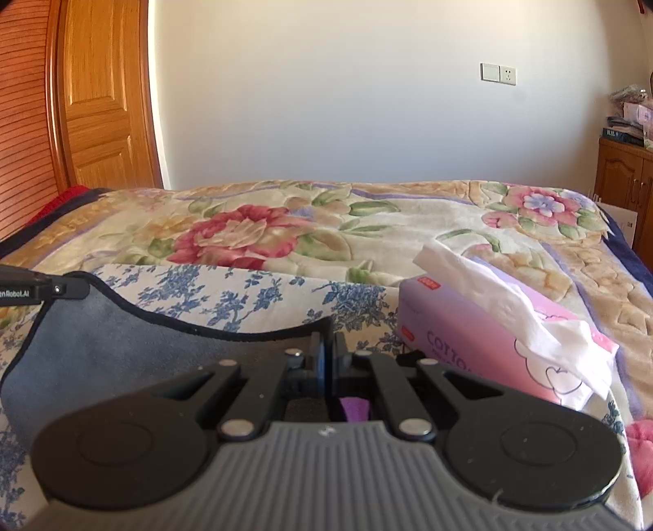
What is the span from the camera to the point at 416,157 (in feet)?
4.265

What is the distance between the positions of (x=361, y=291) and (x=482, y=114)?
1265 millimetres

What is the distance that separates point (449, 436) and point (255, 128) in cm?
162.9

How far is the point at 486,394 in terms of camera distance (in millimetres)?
67

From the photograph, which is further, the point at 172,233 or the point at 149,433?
the point at 172,233

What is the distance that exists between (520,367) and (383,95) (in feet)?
4.476

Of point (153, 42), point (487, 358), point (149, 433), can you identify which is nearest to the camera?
point (149, 433)

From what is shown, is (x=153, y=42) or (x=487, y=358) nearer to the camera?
(x=487, y=358)

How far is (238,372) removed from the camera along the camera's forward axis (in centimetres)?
8.2

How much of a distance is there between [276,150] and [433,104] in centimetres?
81.3

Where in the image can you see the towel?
(102, 351)

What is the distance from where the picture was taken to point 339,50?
113.5 centimetres

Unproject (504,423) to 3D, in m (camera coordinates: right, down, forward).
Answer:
(0.038, 0.034, 0.051)

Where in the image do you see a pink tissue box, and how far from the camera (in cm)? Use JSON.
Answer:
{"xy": [489, 347], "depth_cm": 14.8}

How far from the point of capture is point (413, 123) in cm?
122.7

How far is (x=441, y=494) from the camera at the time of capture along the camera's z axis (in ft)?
0.120

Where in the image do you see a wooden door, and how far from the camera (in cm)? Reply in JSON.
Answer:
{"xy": [102, 94], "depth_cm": 109.2}

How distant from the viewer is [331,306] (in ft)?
0.948

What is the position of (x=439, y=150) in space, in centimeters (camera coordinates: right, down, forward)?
(51.3, -53.9, 125.1)

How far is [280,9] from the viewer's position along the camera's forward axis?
1067mm
